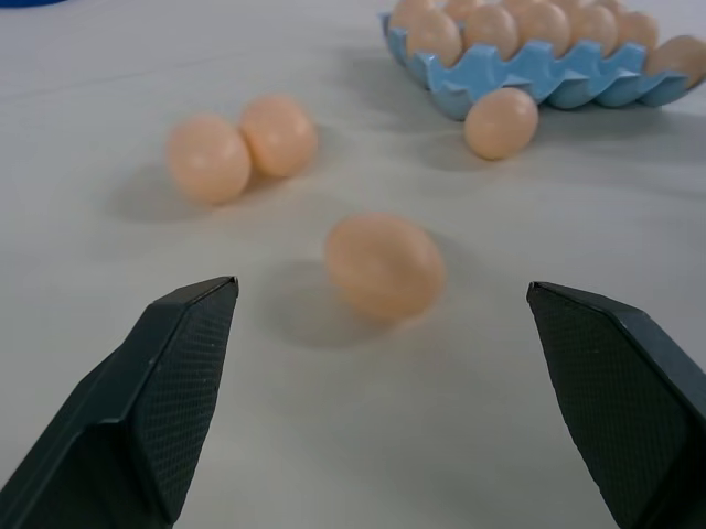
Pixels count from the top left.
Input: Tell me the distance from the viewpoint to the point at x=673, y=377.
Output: 2.4 in
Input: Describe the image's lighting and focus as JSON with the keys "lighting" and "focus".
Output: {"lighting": "soft, with faint shadows", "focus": "slightly blurry"}
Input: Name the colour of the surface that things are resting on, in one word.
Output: White
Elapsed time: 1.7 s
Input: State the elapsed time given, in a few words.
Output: 1.7 seconds
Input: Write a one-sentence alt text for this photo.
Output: Several light brown eggs lie on a pale surface between two black gripper fingers, with more eggs in a blue carton behind.
